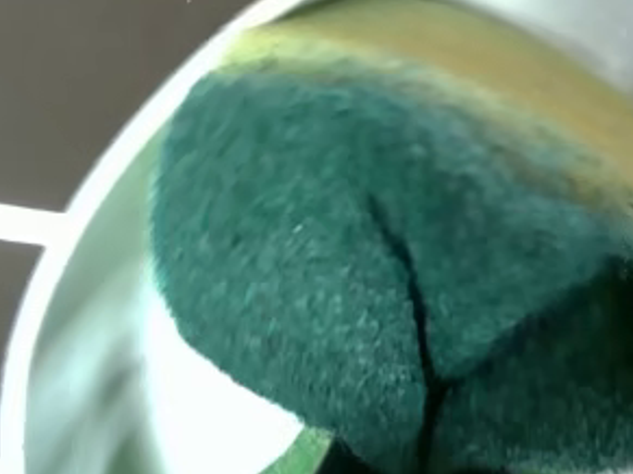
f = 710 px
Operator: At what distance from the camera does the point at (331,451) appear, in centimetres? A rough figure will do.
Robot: 8 centimetres.
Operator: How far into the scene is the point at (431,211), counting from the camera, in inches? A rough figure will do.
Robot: 3 inches.
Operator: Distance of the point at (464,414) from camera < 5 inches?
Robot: Yes.
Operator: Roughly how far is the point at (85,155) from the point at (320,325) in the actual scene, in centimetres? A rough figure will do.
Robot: 5 centimetres.
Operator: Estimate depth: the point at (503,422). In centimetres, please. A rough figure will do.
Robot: 7 centimetres.
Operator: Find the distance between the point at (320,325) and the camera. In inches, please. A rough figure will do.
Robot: 3 inches.
